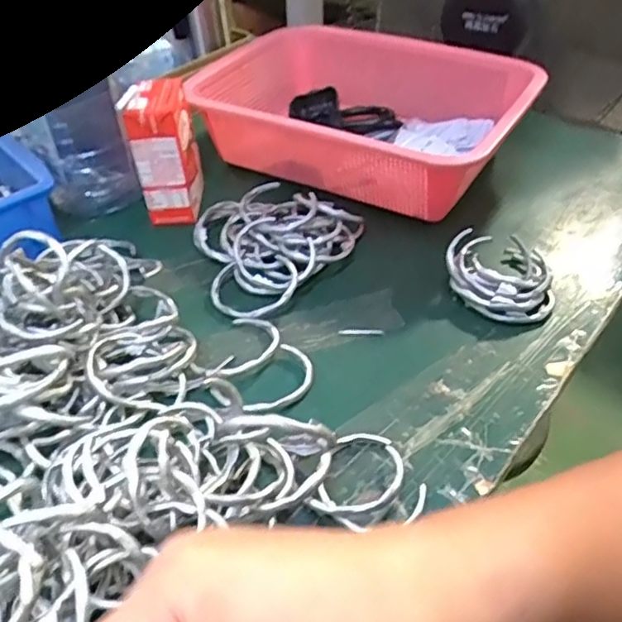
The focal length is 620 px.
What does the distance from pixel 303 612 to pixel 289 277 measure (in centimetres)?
34.5

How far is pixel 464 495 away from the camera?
351 millimetres

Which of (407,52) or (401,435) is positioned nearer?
(401,435)

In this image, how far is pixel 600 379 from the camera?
1.277m

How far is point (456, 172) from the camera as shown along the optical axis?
47.7 cm

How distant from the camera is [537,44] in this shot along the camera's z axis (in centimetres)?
66.6

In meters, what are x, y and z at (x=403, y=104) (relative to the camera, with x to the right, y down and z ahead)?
(0.099, -0.222, 0.669)

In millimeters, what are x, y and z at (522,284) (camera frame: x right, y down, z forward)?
(153, -19, 450)

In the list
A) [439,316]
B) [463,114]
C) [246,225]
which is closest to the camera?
[439,316]

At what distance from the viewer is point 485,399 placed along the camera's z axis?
0.400 metres

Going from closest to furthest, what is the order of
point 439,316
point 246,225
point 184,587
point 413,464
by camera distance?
point 184,587
point 413,464
point 439,316
point 246,225

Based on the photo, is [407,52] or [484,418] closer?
[484,418]

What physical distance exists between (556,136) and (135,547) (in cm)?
54.7

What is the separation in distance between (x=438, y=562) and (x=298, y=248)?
1.134ft

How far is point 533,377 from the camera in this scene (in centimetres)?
40.9

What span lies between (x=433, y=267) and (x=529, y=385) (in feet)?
0.432

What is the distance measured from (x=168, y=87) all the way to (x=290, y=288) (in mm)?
206

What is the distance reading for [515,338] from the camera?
0.439 metres

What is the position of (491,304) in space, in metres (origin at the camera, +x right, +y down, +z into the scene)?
(0.130, -0.004, 0.446)

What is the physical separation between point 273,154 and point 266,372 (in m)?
0.236

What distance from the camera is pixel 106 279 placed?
45.8 centimetres

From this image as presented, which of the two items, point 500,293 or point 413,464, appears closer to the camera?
point 413,464

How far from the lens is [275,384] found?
16.07 inches
